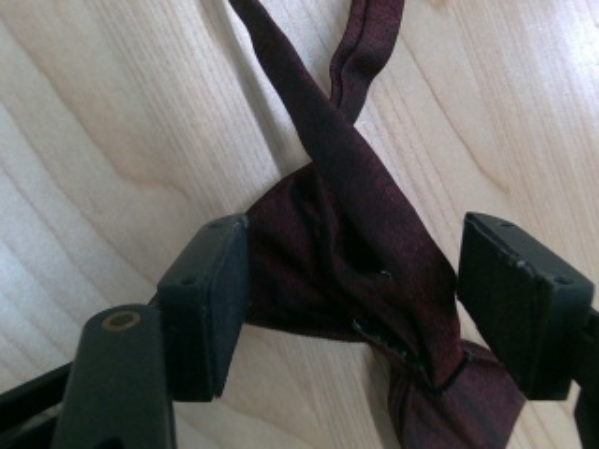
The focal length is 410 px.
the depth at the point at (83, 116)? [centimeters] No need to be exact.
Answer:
About 11 centimeters
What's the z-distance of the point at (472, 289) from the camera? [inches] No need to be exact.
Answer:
About 4 inches
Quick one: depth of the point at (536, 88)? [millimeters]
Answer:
About 131 millimeters
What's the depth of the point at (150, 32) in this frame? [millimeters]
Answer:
About 107 millimeters
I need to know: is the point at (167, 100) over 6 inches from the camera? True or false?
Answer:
False
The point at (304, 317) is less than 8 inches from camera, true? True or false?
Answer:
True
